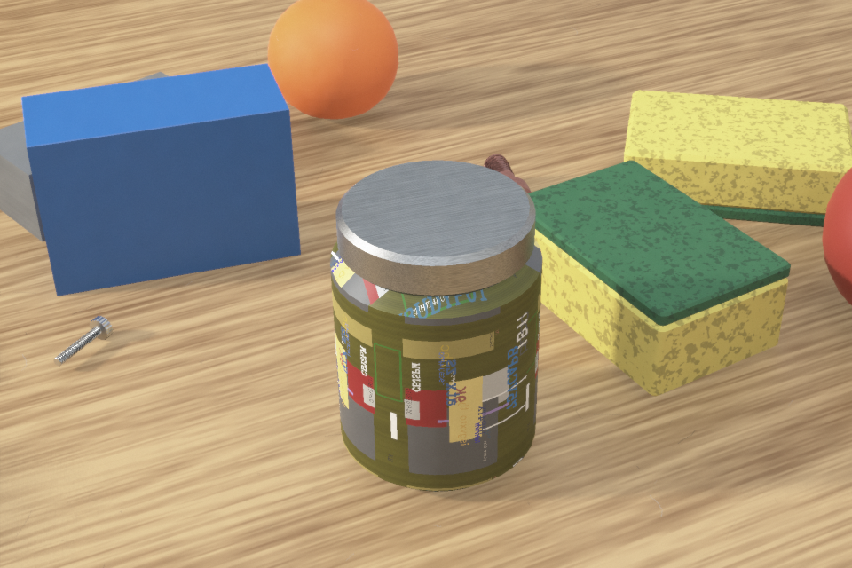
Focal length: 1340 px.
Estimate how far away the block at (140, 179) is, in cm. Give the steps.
Actual span ≈ 10.7 cm
Opposite edges: (36, 197), (292, 154)
Span in pixels = √((292 - 36)² + (197 - 154)²) = 260 px
Distance = focal length × actual span / span in pixels = 1340 × 10.7 / 260 = 55.1 cm
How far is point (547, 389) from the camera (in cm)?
52.0
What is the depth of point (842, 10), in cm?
82.0
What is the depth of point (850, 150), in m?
0.61
